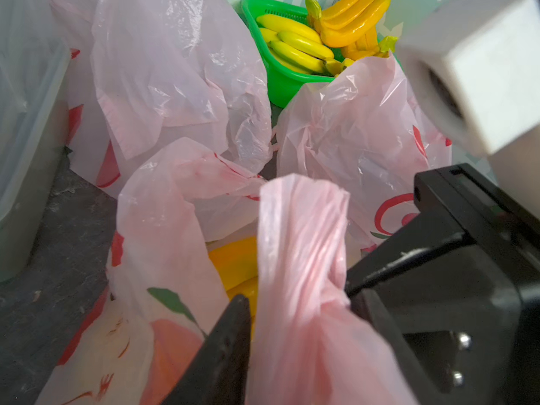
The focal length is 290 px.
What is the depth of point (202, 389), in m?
0.056
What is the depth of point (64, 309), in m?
0.255
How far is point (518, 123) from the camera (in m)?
0.064
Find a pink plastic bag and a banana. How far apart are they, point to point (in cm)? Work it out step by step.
Pink plastic bag: pixel (339, 122), depth ≈ 36.4 cm
Banana: pixel (279, 23), depth ≈ 59.7 cm
Offset in the image plane ≈ 24.1 cm
Depth offset = 59.7 − 36.4 = 23.3 cm
Total distance = √(offset in the image plane² + depth offset²) = √(24.1² + 23.3²) = 33.5 cm
